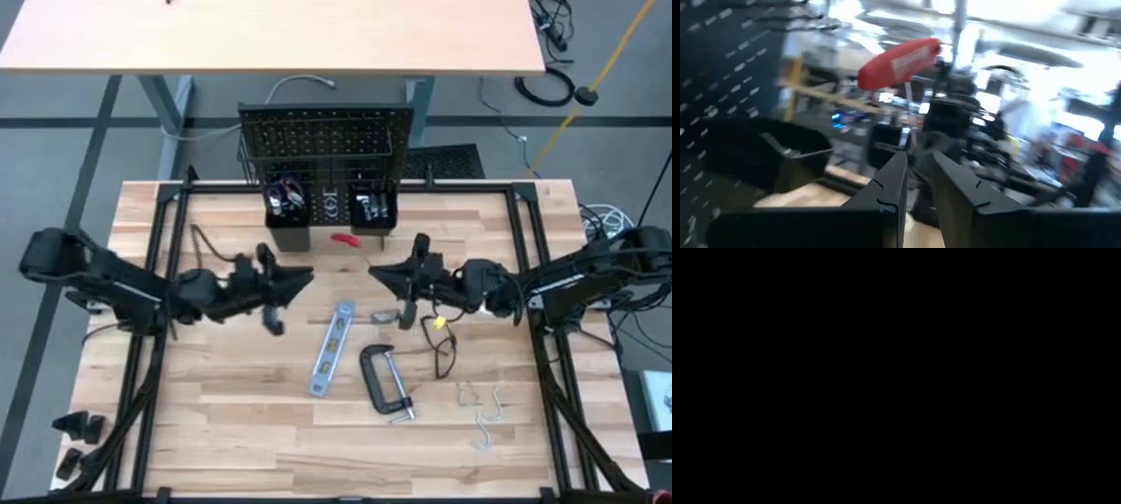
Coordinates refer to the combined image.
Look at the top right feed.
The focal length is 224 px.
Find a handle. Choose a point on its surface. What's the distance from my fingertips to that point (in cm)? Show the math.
Where the fingertips would meet: pixel (923, 164), depth ≈ 11.0 cm
Handle: pixel (899, 63), depth ≈ 15.9 cm
Ahead = object depth − fingertip depth = 15.9 − 11.0 = 4.9 cm
Right of the fingertips ≈ -1.2 cm
Down from the fingertips ≈ -6.4 cm
Total distance = √(ahead² + right² + down²) = √(4.9² + (-1.2)² + (-6.4)²) = 8.1 cm
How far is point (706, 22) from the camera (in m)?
0.222
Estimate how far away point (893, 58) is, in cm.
15.6
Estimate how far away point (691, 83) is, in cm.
22.2
